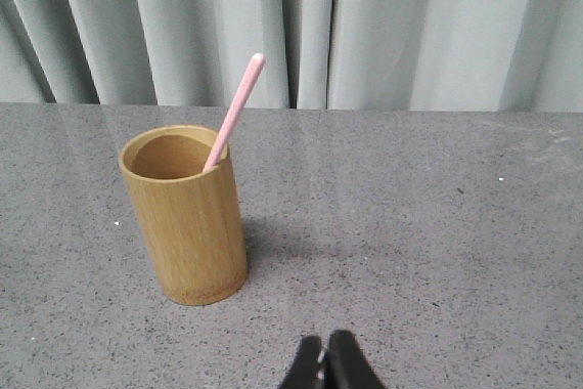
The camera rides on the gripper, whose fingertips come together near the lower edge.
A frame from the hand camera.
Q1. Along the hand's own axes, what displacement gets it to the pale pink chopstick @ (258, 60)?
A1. left by 1.7 in, up by 2.4 in, forward by 8.3 in

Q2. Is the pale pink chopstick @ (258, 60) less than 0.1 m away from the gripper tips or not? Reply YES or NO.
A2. NO

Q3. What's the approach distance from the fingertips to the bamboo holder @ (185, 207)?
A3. about 9.5 in

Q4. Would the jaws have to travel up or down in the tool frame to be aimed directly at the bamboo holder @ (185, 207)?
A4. down

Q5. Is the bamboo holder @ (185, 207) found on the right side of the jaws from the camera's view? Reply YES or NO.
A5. NO

